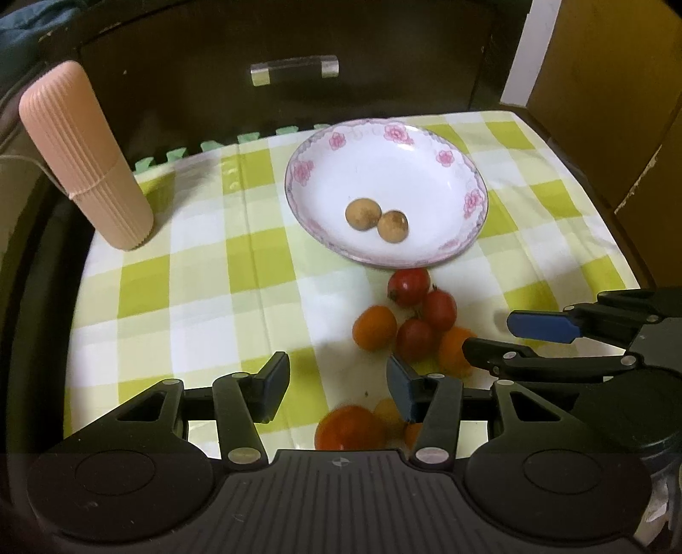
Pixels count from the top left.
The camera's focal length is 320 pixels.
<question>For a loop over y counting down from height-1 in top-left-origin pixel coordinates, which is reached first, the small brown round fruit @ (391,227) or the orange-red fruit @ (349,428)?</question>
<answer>the orange-red fruit</answer>
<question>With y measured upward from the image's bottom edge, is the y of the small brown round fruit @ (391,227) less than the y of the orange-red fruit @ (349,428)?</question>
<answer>no</answer>
